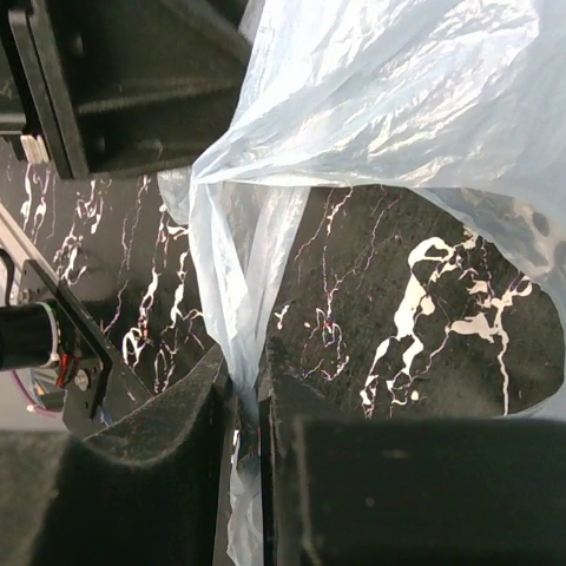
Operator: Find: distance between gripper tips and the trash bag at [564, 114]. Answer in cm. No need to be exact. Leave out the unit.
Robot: 14
